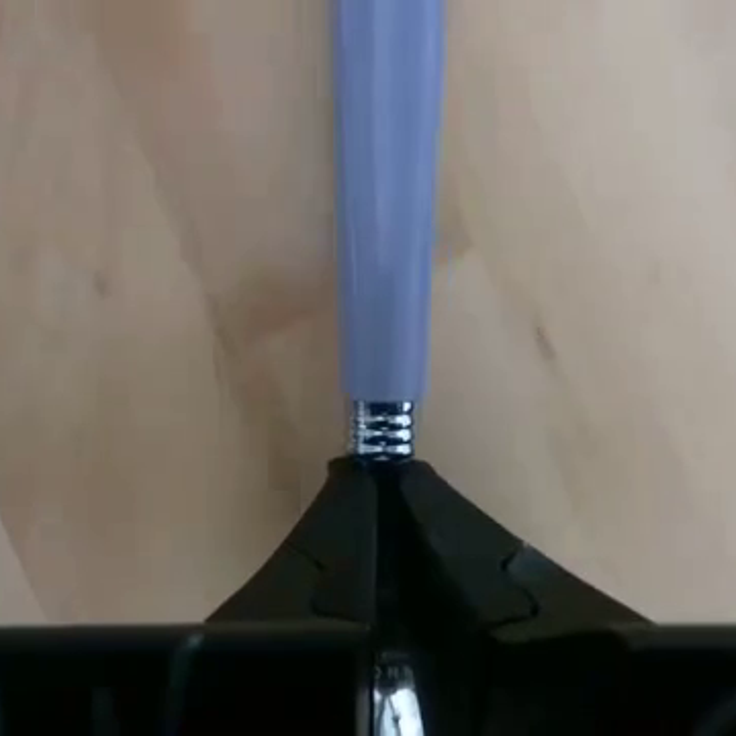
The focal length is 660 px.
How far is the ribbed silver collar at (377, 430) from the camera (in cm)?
10.3
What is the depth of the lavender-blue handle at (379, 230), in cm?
10.5
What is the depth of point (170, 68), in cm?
11.0
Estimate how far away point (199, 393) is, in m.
0.11
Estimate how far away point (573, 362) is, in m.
0.12
